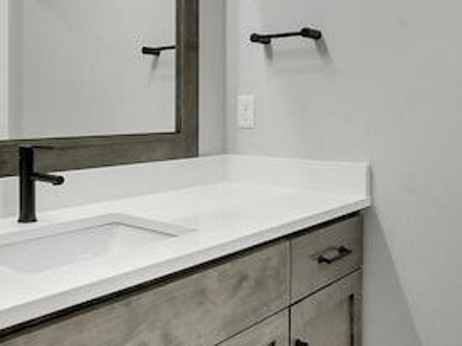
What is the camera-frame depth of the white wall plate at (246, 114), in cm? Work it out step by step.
Edge pixels: (245, 94), (245, 129)
True span parallel to the image plane ≈ 12.1 cm
Span in pixels = 129 − 94 = 35 px
Focal length ≈ 550 px
Depth = focal length × true span / span in pixels = 550 × 12.1 / 35 = 190.1 cm
